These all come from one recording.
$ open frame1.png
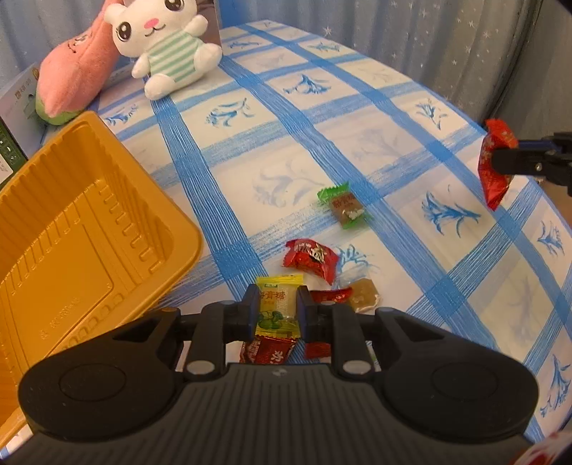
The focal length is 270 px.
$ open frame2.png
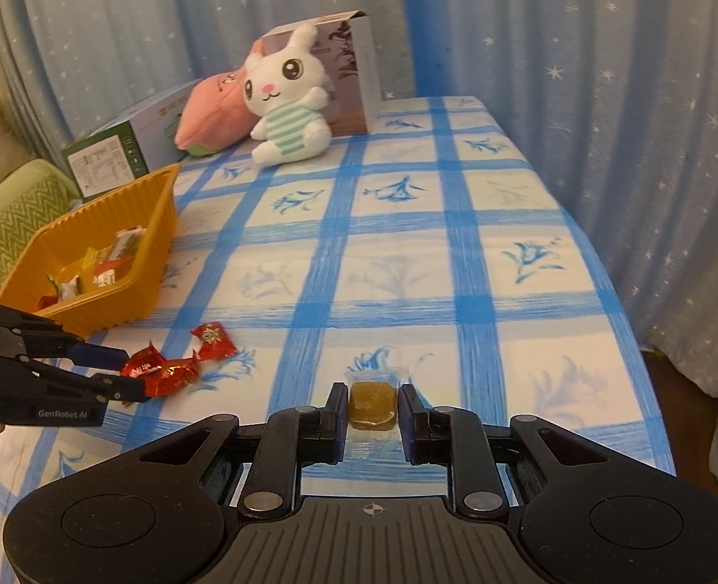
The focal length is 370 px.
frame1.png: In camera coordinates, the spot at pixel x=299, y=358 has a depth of 15 centimeters.
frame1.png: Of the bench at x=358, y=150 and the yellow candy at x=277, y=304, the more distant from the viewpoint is the bench.
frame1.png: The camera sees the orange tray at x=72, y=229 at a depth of 20 centimeters.
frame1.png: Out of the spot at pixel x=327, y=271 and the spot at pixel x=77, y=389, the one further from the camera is the spot at pixel x=327, y=271.
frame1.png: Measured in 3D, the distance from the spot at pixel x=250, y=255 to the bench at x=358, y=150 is 14 centimeters.
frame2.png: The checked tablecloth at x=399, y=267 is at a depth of 31 centimeters.
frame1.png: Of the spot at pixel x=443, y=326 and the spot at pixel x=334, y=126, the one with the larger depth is the spot at pixel x=334, y=126.
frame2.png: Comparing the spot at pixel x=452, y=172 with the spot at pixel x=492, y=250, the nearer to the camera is the spot at pixel x=492, y=250.
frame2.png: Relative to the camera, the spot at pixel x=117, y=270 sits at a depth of 32 centimeters.
